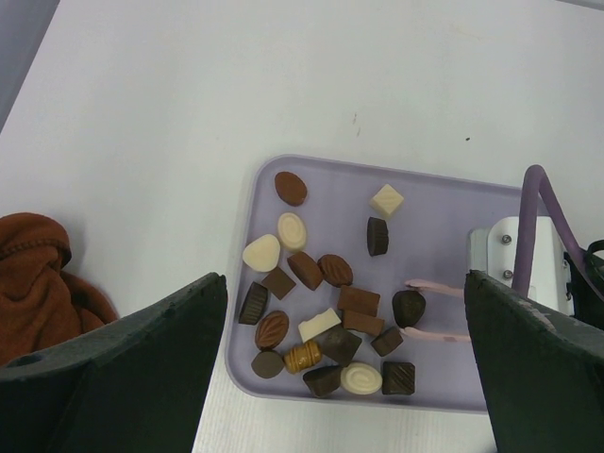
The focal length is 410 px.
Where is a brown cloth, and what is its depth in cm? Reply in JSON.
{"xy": [19, 306], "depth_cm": 28.4}
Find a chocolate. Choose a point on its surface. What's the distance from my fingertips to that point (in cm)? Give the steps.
Where the fingertips would meet: at (344, 279), depth ≈ 14.9 cm
Chocolate: at (336, 271), depth ≈ 36.2 cm
Forward = object depth - fingertip depth = 36.2 - 14.9 = 21.3 cm
Right of the fingertips ≈ -1.0 cm
Down from the fingertips ≈ 2.0 cm
Straight-line distance = sqrt(forward^2 + right^2 + down^2) = sqrt(21.3^2 + (-1.0)^2 + 2.0^2) = 21.4 cm
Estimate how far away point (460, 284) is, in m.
0.393
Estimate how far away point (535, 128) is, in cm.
46.9
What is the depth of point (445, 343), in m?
0.373
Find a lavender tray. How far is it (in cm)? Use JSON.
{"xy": [450, 207], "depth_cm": 41.8}
